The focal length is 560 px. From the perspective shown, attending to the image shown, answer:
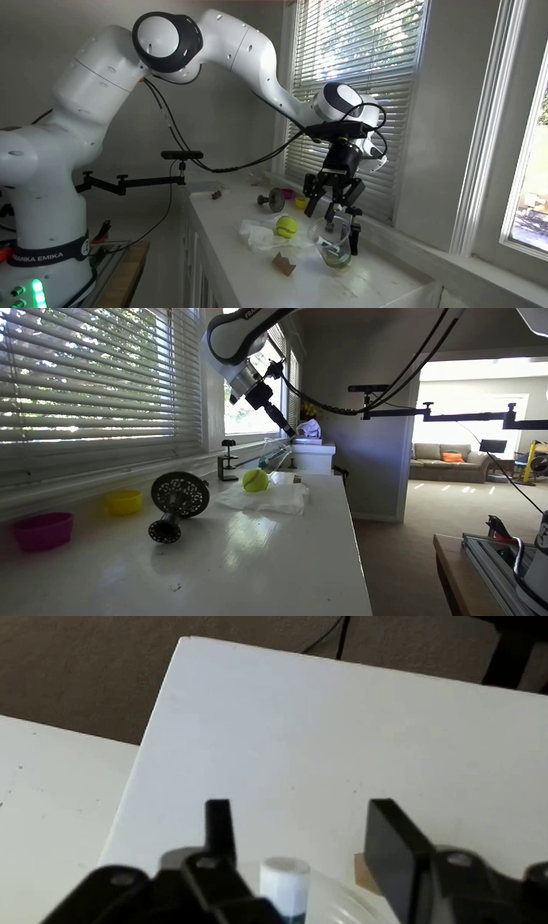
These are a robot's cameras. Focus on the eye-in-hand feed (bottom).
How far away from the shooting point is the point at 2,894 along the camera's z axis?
19.91 inches

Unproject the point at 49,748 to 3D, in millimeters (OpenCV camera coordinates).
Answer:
(-236, -23, 564)

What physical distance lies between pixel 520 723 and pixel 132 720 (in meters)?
1.316

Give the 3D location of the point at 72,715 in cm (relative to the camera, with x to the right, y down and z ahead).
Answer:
(-58.0, -15.7, 154.6)

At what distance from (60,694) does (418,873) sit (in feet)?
5.234

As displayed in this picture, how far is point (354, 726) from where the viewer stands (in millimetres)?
341

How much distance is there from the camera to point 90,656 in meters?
1.615

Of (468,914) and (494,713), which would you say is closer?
(468,914)

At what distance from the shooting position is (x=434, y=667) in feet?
5.278

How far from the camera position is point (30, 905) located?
50.2 centimetres

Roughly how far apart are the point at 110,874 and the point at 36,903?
1.456 ft

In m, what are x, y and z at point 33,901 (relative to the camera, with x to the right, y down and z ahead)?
(-0.225, 0.124, 0.504)

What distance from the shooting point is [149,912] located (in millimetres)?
113

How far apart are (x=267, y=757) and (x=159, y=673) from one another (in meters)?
1.328

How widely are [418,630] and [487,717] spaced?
1.390 meters

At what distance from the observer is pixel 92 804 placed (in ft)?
1.771

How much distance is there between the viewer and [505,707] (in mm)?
345

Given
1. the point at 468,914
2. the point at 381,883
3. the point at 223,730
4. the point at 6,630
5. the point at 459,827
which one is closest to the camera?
the point at 468,914

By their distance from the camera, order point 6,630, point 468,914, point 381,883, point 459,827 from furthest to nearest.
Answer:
point 6,630 → point 459,827 → point 381,883 → point 468,914

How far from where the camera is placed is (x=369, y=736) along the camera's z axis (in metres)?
0.339

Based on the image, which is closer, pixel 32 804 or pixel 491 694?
pixel 491 694

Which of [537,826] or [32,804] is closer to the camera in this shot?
[537,826]
